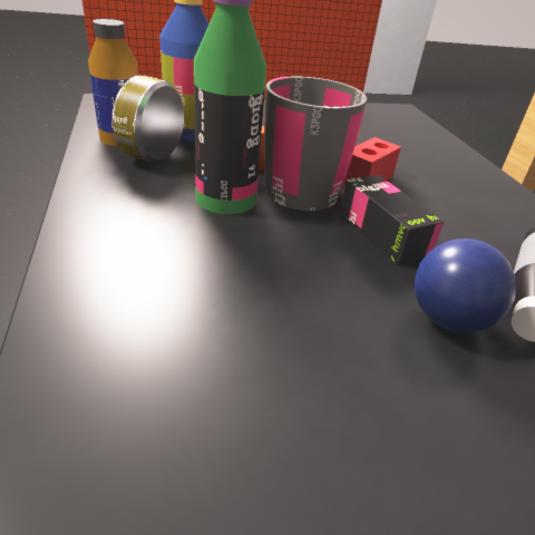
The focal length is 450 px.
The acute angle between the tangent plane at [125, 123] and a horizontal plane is 78°.
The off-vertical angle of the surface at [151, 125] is 0°.
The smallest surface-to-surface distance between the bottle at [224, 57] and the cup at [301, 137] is 0.6 centimeters.
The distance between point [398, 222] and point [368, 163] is 12.2 centimeters.
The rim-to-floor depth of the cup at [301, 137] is 10.3 centimeters.
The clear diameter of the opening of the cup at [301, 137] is 8.8 centimeters.
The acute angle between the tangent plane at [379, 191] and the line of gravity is 90°.
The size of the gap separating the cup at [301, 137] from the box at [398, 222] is 1.0 centimeters.
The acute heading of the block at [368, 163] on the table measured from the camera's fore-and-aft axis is 37°.
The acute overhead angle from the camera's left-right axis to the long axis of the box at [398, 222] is 64°.
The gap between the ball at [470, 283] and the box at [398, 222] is 3.5 centimeters.
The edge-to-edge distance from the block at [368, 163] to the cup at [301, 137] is 1.1 centimeters.
